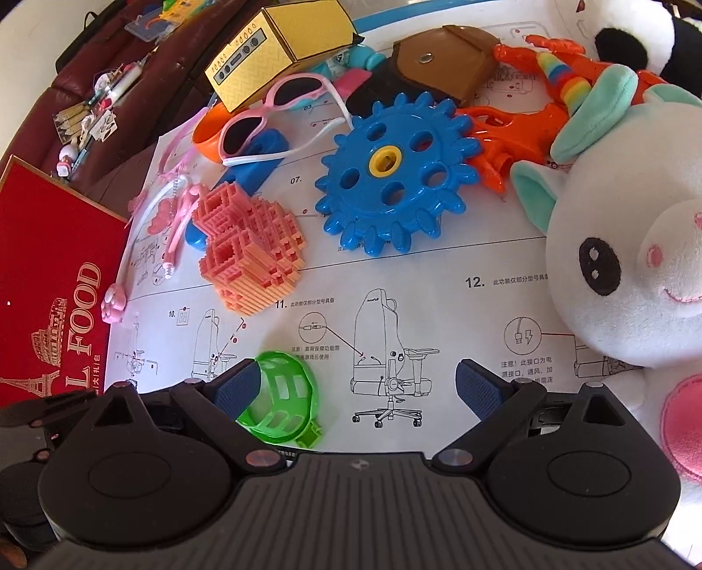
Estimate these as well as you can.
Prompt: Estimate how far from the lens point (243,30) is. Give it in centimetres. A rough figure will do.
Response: 19 centimetres.

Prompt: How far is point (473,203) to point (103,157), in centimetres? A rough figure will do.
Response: 121 centimetres.

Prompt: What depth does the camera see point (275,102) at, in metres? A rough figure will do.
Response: 0.25 metres.

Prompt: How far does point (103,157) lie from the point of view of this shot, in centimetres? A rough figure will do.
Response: 82 centimetres.

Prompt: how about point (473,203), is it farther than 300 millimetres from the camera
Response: No.

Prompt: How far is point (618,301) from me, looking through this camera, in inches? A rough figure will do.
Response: 4 inches.

